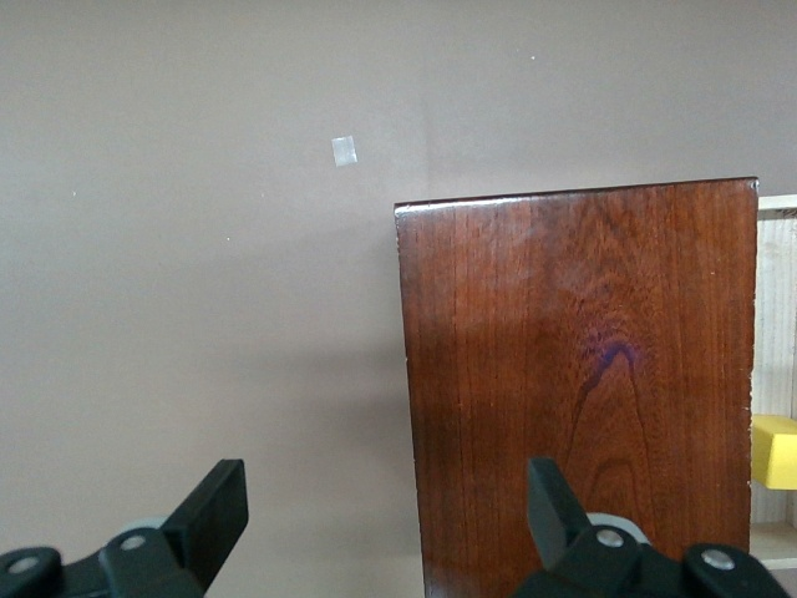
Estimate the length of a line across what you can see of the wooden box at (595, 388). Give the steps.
Physical size ~ 25.0 cm
Edges: (410, 403), (749, 377)
Size in the image = sqrt((749 - 410)**2 + (403 - 377)**2) = 340 px
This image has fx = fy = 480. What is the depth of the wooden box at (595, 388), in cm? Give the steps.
Distance from the camera = focal length * physical size / size in the image = 480 * 25.0 / 340 = 35.3 cm
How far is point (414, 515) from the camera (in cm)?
59.4
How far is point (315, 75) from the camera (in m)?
0.529
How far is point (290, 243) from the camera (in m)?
0.554
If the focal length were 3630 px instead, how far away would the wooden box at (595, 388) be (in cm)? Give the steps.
Distance from the camera = focal length * physical size / size in the image = 3630 * 25.0 / 340 = 266.9 cm
